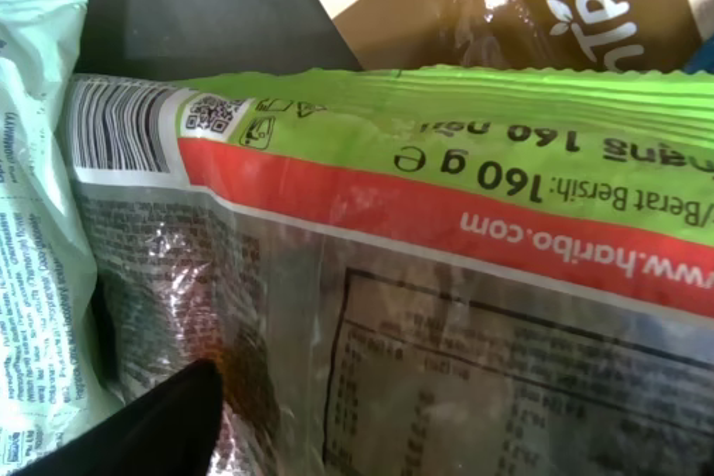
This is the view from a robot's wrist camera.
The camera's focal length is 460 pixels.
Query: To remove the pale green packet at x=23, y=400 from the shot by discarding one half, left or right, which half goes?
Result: Left.
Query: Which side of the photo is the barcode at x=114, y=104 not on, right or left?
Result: Right.
